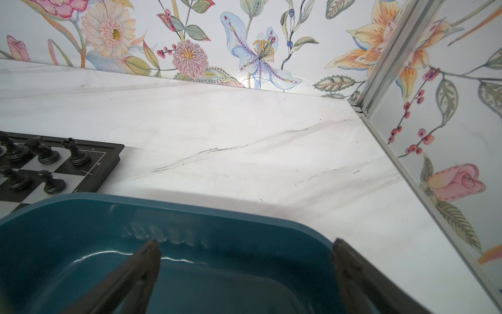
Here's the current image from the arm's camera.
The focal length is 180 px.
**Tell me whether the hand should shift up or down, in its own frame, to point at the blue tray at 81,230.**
Down.

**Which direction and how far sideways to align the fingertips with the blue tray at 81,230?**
Left: 0.132 m.

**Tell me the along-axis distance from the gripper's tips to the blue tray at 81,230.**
Approx. 0.040 m.

